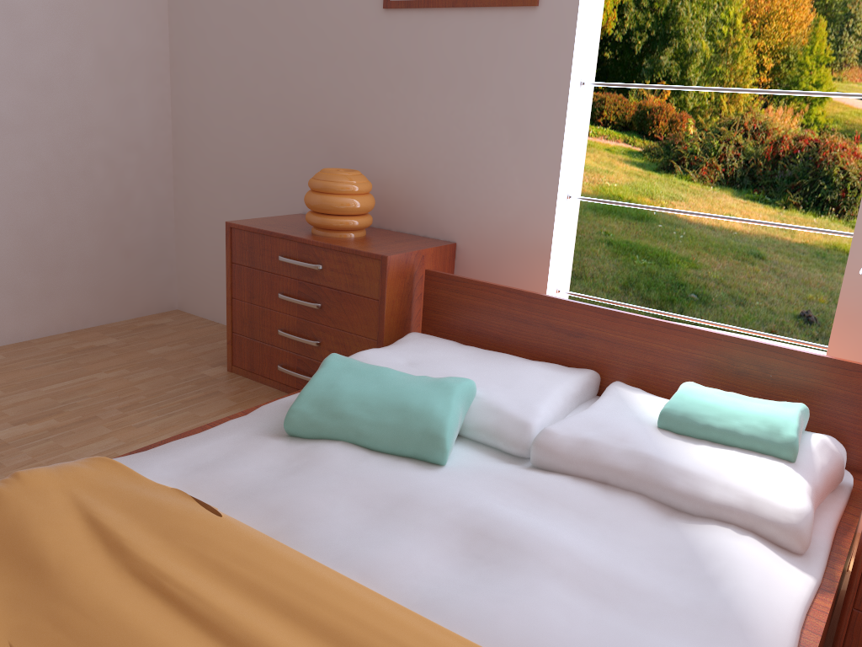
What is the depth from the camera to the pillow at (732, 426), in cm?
183.6
